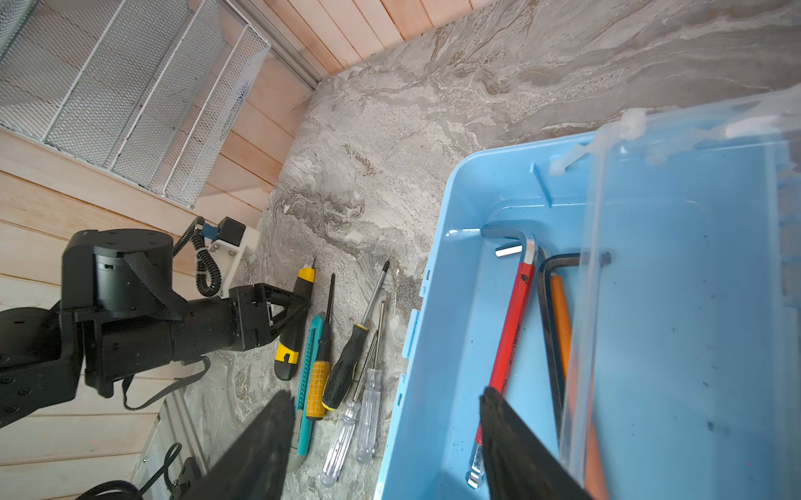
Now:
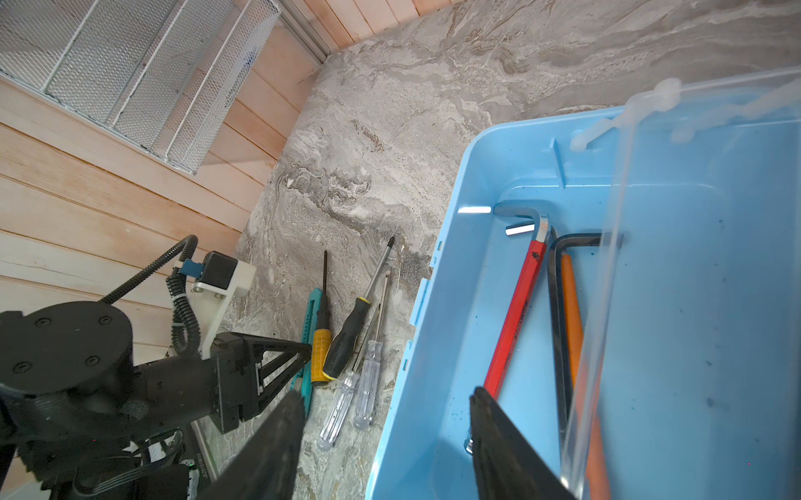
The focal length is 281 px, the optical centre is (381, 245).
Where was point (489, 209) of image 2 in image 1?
[478, 231]
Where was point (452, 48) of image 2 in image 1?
[436, 72]
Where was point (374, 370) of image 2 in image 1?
[375, 399]
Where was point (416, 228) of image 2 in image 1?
[410, 251]
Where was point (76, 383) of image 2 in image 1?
moved
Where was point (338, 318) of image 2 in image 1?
[337, 345]
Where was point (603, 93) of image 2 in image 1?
[584, 111]
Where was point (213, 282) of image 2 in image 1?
moved
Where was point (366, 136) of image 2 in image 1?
[358, 160]
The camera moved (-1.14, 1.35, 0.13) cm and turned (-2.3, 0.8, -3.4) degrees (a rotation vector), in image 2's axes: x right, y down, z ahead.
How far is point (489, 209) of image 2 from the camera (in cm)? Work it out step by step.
Same point in image 1: (478, 231)
Lens distortion: small
Without the rotation = (478, 231) rotated by (2.3, -0.8, 3.4) degrees = (475, 225)
Disparity in y = 225 - 209 = 16 px
Pixels from centre = 225 - 245 = -20 px
Depth = (focal length * move down - pixels from centre * move ahead) / disparity = (281 * 1.35 - (-20) * 0.13) / 16 = (379.35 - (-2.6)) / 16 = 381.95 / 16 = 23.9 cm
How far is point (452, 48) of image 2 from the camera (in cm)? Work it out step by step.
Same point in image 1: (436, 72)
Lens distortion: small, but non-square pixels can throw off triangulation
Estimated depth: about 38.4 cm
